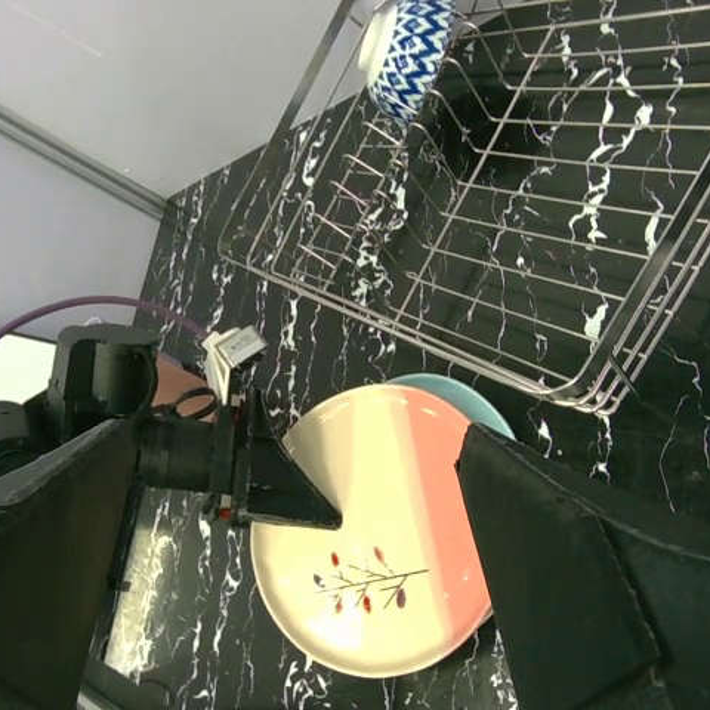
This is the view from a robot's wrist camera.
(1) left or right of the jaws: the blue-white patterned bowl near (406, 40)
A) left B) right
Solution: B) right
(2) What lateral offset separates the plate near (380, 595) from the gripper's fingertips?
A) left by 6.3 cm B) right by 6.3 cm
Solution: B) right by 6.3 cm
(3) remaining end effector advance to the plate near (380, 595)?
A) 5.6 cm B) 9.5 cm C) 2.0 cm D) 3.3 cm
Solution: A) 5.6 cm
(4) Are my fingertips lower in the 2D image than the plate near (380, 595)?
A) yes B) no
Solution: B) no
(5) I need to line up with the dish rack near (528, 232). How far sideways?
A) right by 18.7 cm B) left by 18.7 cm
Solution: A) right by 18.7 cm
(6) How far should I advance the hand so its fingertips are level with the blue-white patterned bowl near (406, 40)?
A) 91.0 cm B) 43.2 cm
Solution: B) 43.2 cm
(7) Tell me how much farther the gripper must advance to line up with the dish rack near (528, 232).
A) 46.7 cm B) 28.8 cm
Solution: B) 28.8 cm
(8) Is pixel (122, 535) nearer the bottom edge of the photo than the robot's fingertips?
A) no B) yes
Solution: B) yes
